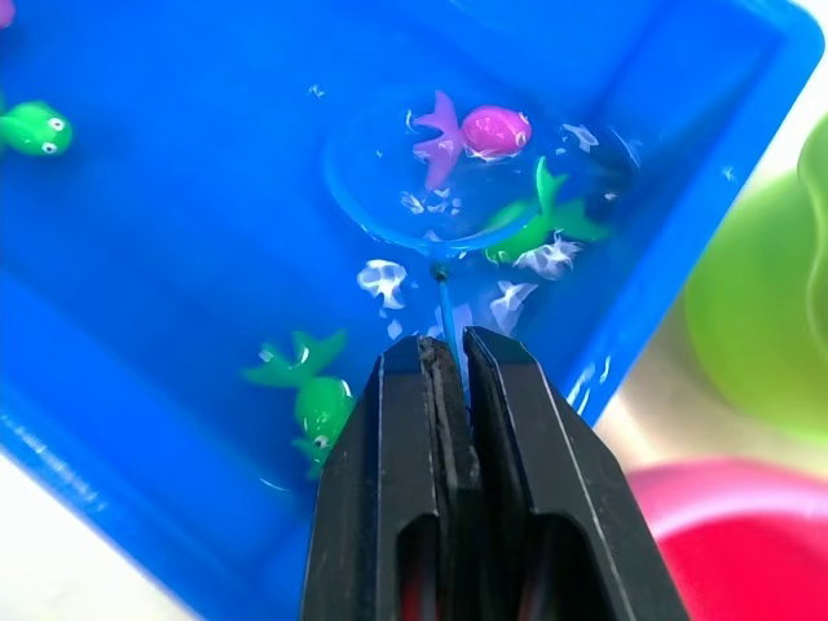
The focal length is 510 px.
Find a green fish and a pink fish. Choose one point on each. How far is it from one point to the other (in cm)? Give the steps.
Green fish: pixel (544, 223), depth ≈ 17.2 cm
Pink fish: pixel (484, 128), depth ≈ 17.8 cm
Gap in the image plane ≈ 3.9 cm
Depth gap = 17.8 - 17.2 = 0.6 cm
Total distance = sqrt(gap in the image plane^2 + depth gap^2) = sqrt(3.9^2 + 0.6^2) = 3.9 cm
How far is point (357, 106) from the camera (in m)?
0.186
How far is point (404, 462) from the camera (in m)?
0.059
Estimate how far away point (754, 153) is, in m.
0.130
